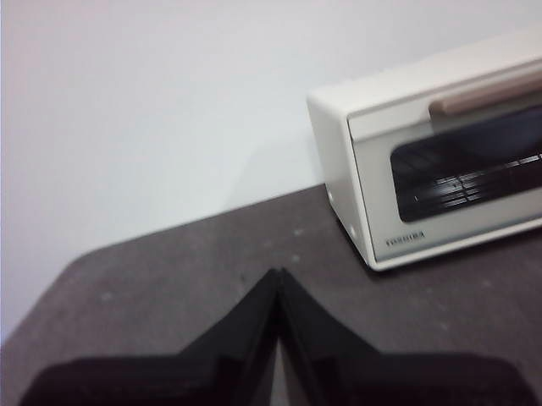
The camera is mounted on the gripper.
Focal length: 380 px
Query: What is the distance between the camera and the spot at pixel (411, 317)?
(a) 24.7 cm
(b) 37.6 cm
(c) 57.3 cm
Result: (b)
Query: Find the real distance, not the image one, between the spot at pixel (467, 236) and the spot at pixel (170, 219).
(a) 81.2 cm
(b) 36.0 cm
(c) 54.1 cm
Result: (c)
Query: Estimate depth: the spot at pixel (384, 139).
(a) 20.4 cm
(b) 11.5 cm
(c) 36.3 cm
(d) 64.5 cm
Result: (c)
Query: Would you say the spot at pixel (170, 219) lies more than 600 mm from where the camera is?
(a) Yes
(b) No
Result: (a)
